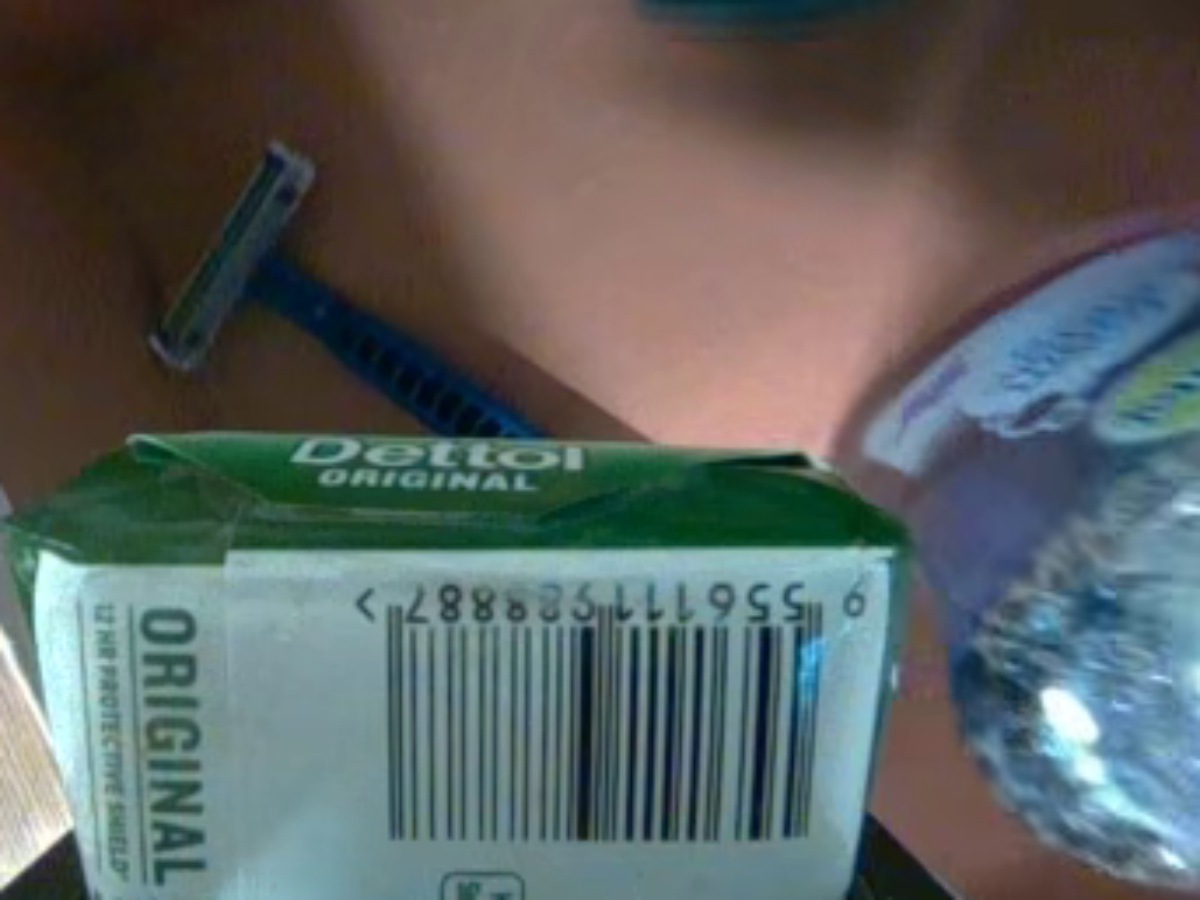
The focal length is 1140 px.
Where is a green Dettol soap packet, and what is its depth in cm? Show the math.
Pixel: (463, 751)
Edges: (57, 749), (872, 749)
Apparent span = 872 - 57 = 815 px
Actual span ≈ 4.9 cm
Depth = focal length · actual span / apparent span = 1140 · 4.9 / 815 = 6.9 cm
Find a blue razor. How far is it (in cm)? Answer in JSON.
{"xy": [288, 299], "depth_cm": 21.5}
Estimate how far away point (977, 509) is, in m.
0.143
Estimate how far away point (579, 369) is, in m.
0.214
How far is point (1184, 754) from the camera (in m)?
0.106
